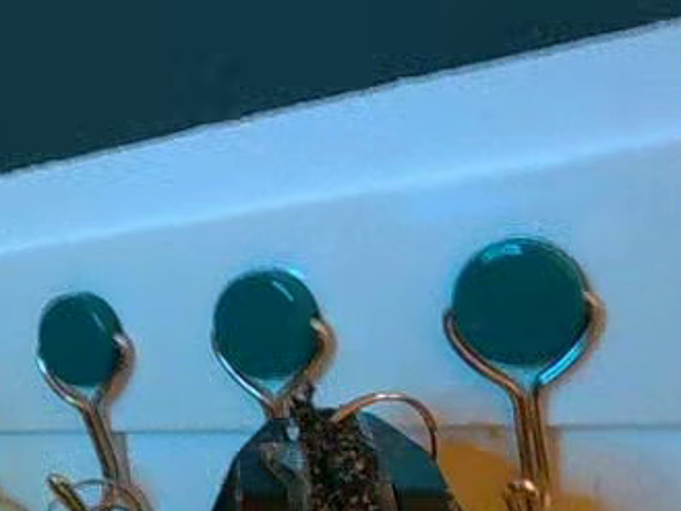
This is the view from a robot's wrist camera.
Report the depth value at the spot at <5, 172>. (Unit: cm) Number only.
16.5
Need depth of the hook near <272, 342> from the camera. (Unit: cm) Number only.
13.8
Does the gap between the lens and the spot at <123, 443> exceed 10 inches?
no
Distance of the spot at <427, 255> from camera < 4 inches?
no
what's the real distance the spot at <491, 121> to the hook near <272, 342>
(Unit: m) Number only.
0.049
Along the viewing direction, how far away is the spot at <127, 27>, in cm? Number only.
15.1
